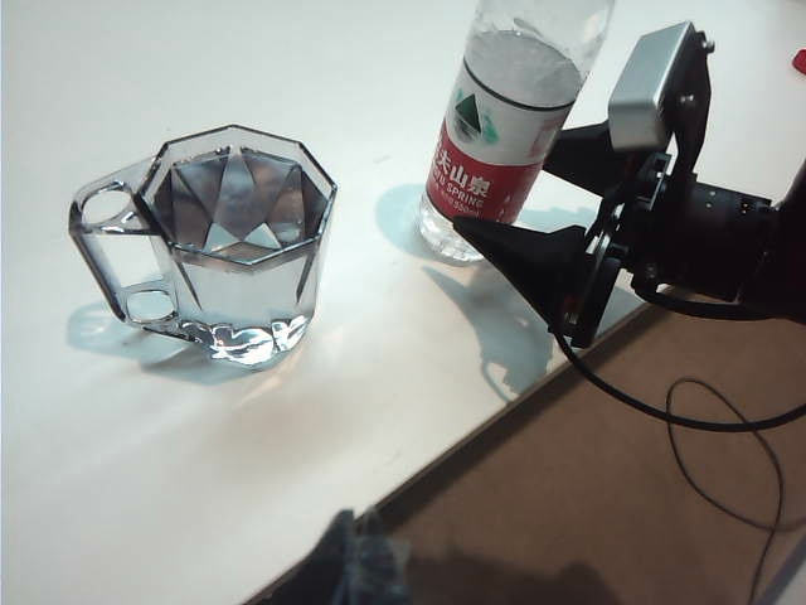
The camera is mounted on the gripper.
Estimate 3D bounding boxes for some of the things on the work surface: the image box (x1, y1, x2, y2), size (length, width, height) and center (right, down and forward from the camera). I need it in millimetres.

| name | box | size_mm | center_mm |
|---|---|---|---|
| clear glass mug | [69, 126, 336, 368] | [101, 70, 101] | [-91, -21, 284] |

